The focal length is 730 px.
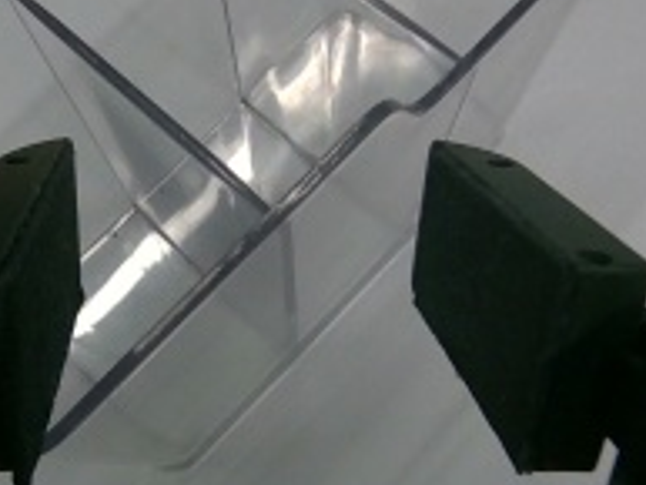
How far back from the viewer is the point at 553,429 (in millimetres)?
87

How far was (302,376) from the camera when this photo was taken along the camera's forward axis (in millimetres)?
181

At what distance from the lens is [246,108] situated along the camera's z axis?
8.07 inches

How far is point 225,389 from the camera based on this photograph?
14.5 cm

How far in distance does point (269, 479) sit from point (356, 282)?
0.169 ft

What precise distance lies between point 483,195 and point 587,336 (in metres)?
0.02

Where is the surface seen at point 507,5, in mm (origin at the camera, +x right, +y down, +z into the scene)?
(51, -68, 217)

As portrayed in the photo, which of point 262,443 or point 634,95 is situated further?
point 634,95

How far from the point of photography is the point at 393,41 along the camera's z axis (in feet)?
0.69

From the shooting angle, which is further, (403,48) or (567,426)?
(403,48)

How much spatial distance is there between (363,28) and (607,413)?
0.499 ft

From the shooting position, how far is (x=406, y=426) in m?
0.18

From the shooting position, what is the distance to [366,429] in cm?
17.7

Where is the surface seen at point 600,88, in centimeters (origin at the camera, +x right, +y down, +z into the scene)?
(7.3, -4.1, 20.8)

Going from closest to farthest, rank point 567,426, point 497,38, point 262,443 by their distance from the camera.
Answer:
1. point 567,426
2. point 497,38
3. point 262,443

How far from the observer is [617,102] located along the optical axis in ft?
0.68

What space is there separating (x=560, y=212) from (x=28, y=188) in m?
0.06
